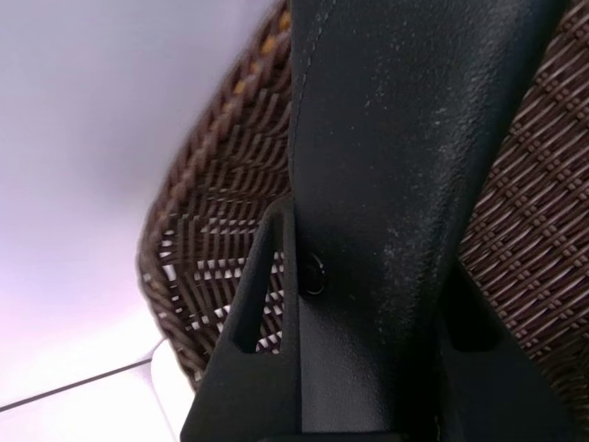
Could you estimate how far the long black pouch at (383, 150) is from the camera? In inches, please.
Answer:
3.0 inches
Please estimate how far the long black pouch at (383, 150) lies from the spot at (170, 290). In inches, please.
Answer:
6.9 inches
how far away is the spot at (170, 290) from the camera in this shot
In inches, please.
Answer:
9.0 inches
